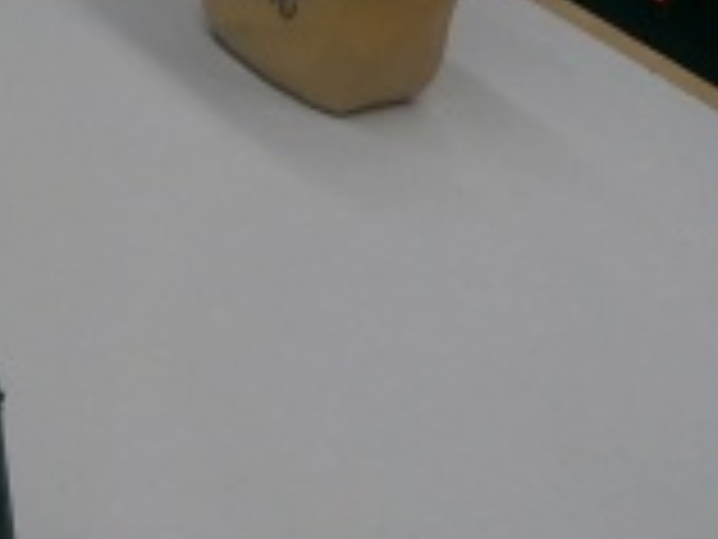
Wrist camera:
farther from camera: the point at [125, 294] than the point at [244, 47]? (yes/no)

no

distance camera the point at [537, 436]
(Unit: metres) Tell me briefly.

Approximately 0.227 metres.

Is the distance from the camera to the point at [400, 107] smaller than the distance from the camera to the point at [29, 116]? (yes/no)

no

